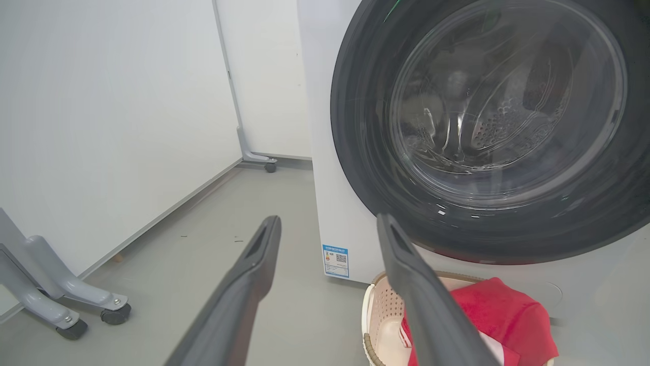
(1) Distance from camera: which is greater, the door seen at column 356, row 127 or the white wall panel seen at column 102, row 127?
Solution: The white wall panel
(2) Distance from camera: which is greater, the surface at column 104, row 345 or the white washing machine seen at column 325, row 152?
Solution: The surface at column 104, row 345
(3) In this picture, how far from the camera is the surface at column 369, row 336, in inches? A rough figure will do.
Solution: Roughly 15 inches
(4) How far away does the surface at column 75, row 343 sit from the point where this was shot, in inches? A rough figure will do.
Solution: Roughly 21 inches
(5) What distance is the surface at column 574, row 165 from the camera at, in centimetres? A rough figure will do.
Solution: Roughly 34 centimetres
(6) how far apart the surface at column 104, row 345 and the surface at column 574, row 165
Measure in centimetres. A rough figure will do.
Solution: Roughly 94 centimetres
